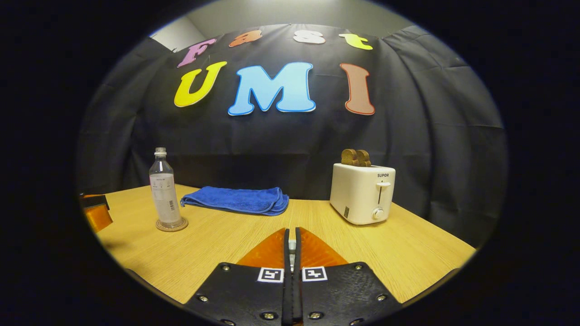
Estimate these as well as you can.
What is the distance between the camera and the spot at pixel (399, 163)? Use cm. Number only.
48.4
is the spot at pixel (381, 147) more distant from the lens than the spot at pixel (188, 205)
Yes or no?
Yes.
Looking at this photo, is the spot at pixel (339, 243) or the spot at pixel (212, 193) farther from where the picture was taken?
spot at pixel (212, 193)
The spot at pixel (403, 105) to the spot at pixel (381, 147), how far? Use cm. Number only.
27.8
